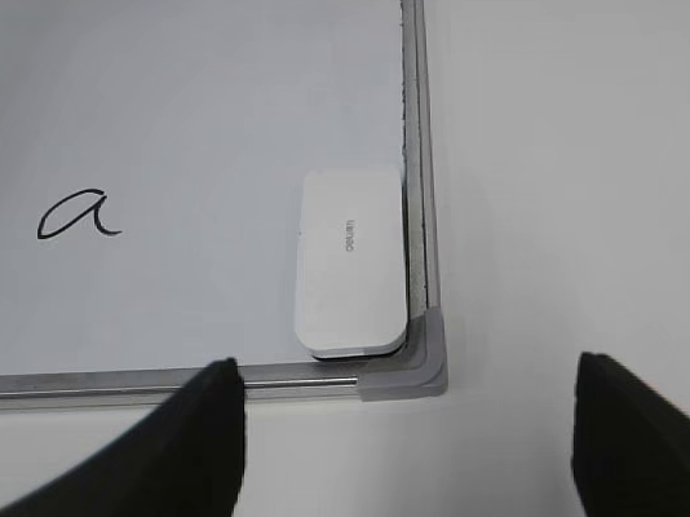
The eraser measures 61 mm across.
The estimated depth of the table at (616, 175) from the camera is 424 mm.
The direct distance between the table and the eraser at (348, 257) works out to 193 mm.
